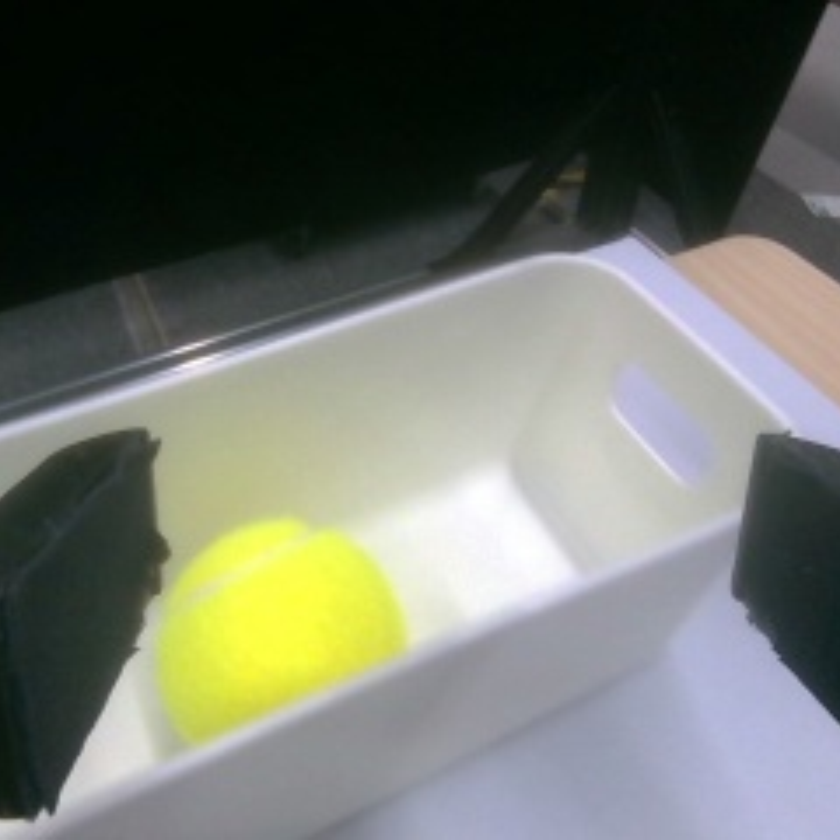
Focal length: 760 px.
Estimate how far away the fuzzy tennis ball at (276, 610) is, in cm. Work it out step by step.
Real size: about 6.2 cm
Endpoints: (157, 662), (376, 567)
Apparent size = sqrt((376 - 157)^2 + (662 - 567)^2) = 239 px
Depth = focal length * real size / apparent size = 760 * 6.2 / 239 = 19.7 cm
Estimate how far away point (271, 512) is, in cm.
24.0
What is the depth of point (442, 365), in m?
0.23
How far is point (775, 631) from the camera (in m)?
0.09
